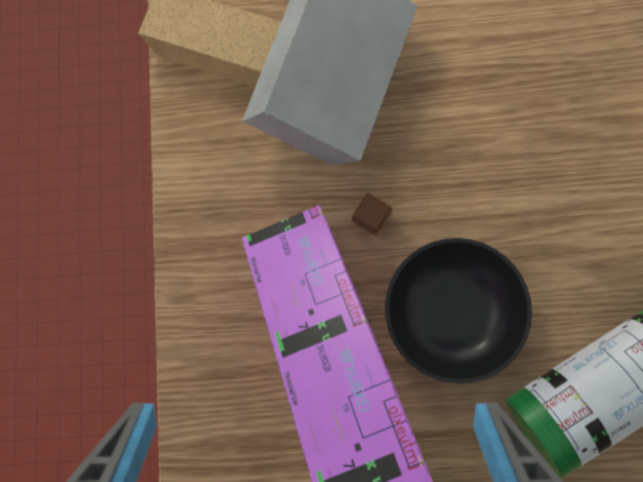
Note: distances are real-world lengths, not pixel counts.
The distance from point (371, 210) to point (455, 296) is 3 inches.
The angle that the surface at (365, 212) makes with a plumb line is 90°.
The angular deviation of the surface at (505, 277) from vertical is 35°.
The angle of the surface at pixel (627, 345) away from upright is 44°.
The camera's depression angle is 80°.
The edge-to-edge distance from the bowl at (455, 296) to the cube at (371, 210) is 1 inch.
